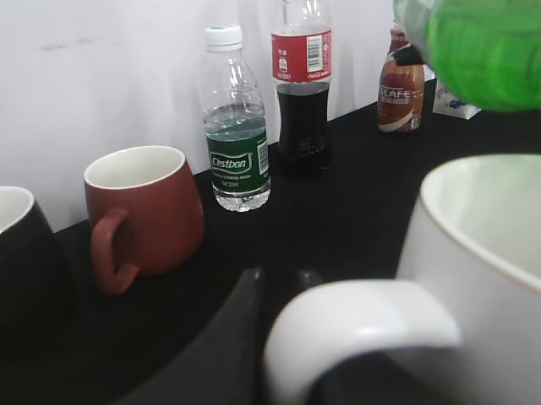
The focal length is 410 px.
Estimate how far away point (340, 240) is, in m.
0.345
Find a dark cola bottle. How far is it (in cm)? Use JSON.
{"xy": [303, 84], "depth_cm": 40.9}
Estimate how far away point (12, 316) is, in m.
0.262
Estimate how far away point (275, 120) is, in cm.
52.0
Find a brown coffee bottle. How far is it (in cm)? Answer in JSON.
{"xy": [399, 94], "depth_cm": 49.4}
